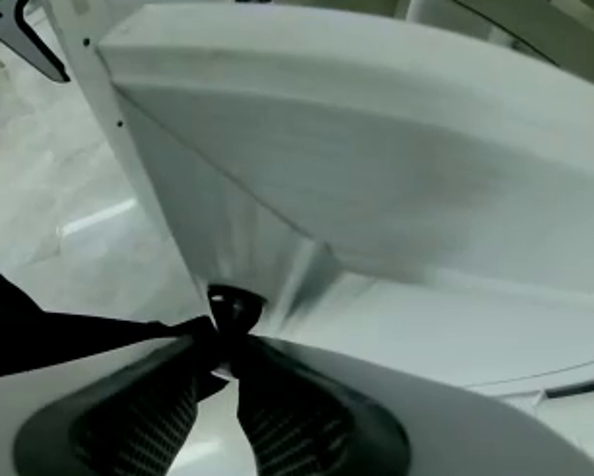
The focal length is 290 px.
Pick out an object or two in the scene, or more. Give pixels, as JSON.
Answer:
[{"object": "dark knob", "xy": [235, 307]}]

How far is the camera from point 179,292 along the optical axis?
67.8 centimetres

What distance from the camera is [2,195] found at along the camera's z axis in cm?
75.0

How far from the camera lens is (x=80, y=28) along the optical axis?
6.65 inches

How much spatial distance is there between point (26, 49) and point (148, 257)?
62.4 centimetres

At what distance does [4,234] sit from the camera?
2.249 feet

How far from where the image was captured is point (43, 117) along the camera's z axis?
3.091 ft

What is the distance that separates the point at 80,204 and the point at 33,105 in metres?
0.850

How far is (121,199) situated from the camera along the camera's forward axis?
2.554 ft

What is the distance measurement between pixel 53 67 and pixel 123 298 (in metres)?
0.609

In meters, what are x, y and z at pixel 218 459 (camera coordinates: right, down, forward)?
(-0.138, 0.473, 0.543)

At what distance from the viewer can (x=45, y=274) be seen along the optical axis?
0.650m

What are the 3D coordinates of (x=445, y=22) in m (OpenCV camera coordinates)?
(0.349, -0.442, 0.528)

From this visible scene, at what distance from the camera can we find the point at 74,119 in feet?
3.063

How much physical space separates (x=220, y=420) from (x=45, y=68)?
68.7 cm

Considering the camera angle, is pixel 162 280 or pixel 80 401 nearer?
pixel 80 401
